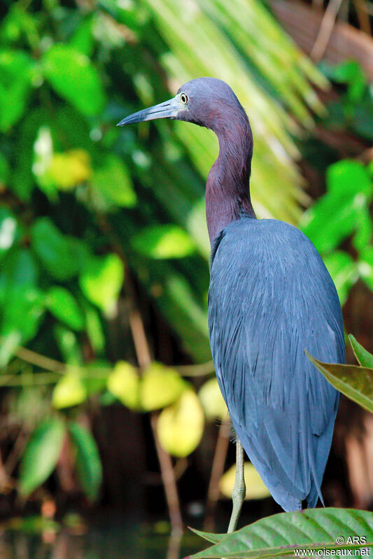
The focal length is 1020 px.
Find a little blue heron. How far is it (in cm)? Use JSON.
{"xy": [262, 312], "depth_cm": 94.9}
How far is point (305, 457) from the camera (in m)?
0.919
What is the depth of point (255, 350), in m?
0.950
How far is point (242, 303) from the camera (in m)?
0.966
